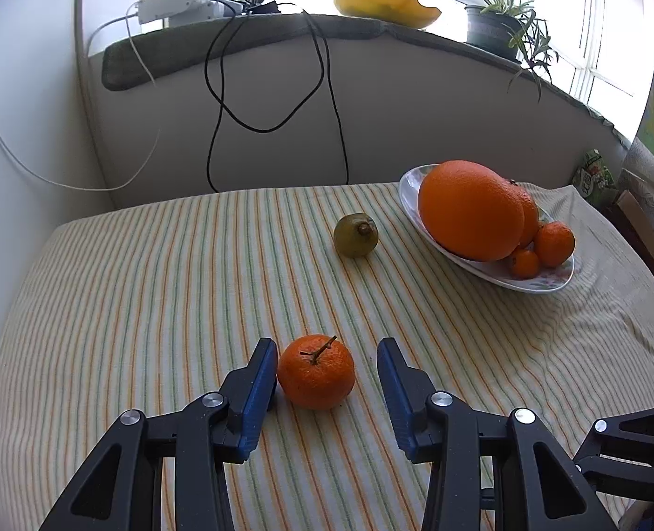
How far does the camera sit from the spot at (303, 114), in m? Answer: 0.39 meters
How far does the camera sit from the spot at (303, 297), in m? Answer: 0.18 meters
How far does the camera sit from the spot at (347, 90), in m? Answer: 0.38 meters
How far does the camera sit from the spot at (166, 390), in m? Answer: 0.13 meters
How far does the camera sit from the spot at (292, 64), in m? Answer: 0.33 meters
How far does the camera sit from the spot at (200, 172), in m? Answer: 0.41 meters
